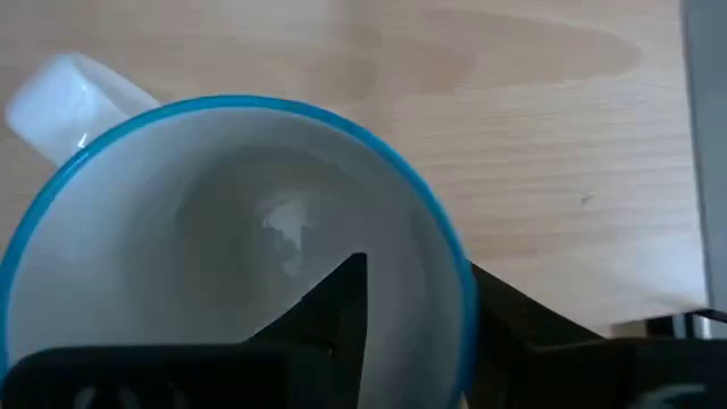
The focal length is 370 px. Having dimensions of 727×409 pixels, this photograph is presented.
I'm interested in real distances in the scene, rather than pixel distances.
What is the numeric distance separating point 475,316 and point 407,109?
11.9 cm

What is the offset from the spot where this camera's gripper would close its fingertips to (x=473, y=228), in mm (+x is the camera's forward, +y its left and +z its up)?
(70, -39, 7)

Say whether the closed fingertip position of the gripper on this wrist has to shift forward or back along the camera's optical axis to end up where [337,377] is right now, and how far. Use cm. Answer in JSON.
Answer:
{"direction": "back", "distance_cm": 5.1}

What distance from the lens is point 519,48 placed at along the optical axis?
0.585 feet

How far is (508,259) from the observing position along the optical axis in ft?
0.595

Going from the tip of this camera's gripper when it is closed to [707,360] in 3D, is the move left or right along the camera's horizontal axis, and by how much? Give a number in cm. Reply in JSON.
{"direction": "right", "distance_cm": 2.2}

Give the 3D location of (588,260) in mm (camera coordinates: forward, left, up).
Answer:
(186, -111, -28)

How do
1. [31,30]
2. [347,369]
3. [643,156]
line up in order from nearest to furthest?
[347,369] → [31,30] → [643,156]

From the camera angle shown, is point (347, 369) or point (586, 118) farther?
point (586, 118)

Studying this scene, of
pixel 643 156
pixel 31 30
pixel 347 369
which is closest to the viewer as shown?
pixel 347 369

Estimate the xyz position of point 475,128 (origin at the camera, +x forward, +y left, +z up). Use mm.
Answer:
(177, -50, 37)

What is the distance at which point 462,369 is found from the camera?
81 millimetres

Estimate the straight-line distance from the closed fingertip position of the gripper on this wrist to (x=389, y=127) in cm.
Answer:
8.4

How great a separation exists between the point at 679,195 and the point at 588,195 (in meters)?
0.051

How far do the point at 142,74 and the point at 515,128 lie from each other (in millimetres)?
173

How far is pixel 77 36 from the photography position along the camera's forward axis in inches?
6.23

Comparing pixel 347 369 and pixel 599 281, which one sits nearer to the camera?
pixel 347 369

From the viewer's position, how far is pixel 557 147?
0.182 meters

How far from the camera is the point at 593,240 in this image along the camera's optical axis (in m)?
0.186

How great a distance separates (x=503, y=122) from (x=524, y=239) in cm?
5.8

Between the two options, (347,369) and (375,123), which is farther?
(375,123)

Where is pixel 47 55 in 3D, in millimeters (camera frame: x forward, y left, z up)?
(157, 139, 65)

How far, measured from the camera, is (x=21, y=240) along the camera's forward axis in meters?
0.074

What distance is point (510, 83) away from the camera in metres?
0.178

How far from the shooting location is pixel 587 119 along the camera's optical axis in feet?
0.600

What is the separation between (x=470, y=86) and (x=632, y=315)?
0.144 meters
